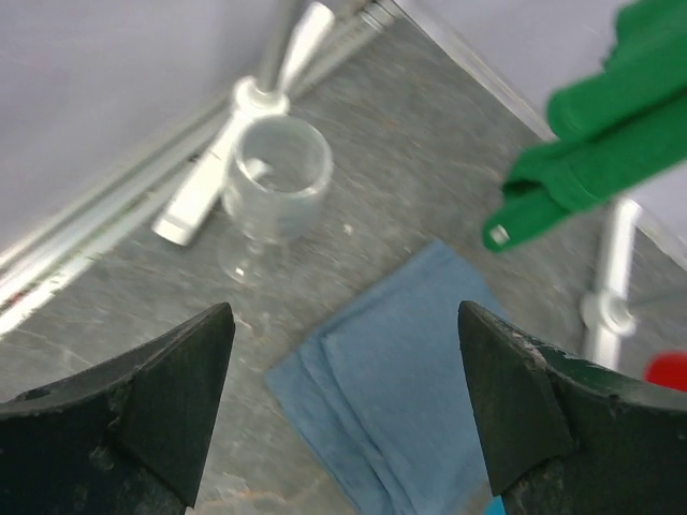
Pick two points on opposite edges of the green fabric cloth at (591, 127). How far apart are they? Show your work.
Physical size ~ 8.2 cm
Opposite edges: (551, 95), (652, 177)
Size in the image = sqrt((652 - 551)**2 + (177 - 95)**2) = 130 px
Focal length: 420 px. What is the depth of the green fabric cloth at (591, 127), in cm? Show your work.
Distance = focal length * physical size / size in the image = 420 * 8.2 / 130 = 26.5 cm
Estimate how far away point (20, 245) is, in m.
0.365
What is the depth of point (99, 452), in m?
0.070
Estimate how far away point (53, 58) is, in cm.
28.6
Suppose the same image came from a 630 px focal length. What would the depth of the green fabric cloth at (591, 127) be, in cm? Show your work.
Distance = focal length * physical size / size in the image = 630 * 8.2 / 130 = 39.7 cm
